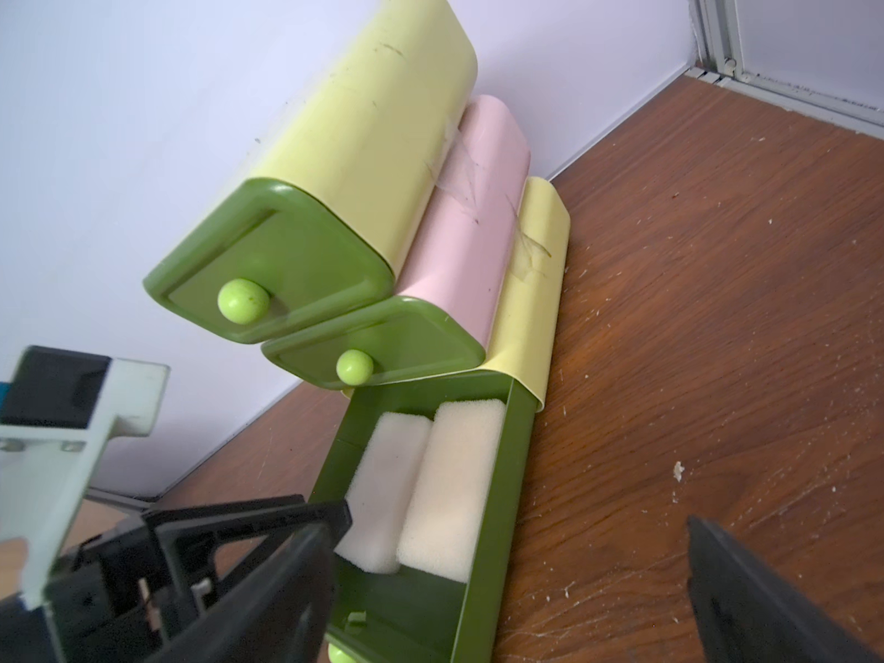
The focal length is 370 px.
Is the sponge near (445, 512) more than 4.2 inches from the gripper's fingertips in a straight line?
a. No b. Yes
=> b.
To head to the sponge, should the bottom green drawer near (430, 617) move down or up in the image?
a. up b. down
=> a.
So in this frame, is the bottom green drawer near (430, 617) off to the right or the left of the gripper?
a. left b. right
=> a.
